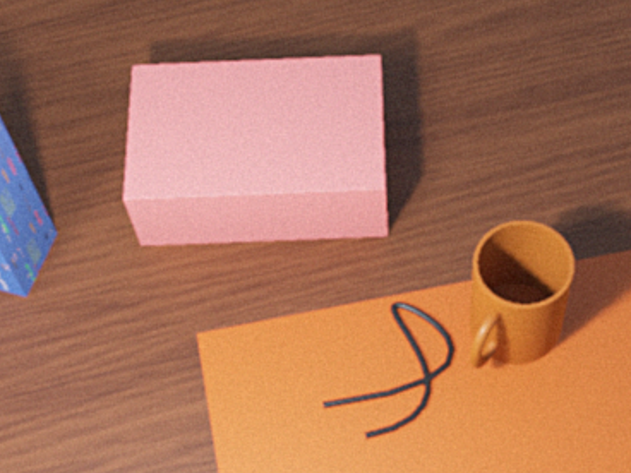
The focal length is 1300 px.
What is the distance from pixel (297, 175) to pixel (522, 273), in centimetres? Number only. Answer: 22.3
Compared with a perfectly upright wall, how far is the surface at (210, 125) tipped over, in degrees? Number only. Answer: 90
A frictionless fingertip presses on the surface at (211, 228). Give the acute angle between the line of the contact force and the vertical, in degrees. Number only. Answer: 90
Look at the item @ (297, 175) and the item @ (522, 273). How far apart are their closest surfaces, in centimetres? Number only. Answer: 10.9
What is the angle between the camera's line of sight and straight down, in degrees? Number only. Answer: 31
